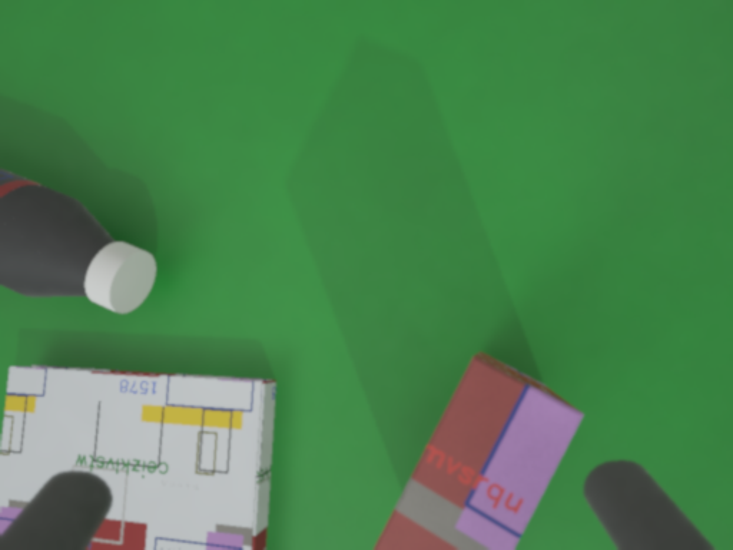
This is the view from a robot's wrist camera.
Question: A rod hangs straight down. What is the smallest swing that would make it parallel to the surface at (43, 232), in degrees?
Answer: 61 degrees

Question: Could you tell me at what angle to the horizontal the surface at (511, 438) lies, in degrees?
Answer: 0 degrees

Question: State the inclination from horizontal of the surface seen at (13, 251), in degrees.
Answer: 25 degrees

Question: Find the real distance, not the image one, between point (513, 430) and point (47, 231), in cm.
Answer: 22 centimeters

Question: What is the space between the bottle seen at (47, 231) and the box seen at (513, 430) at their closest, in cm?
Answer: 15 centimeters

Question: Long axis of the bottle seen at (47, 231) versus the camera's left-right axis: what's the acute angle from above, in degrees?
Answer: 22 degrees

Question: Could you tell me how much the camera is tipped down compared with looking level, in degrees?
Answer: 76 degrees

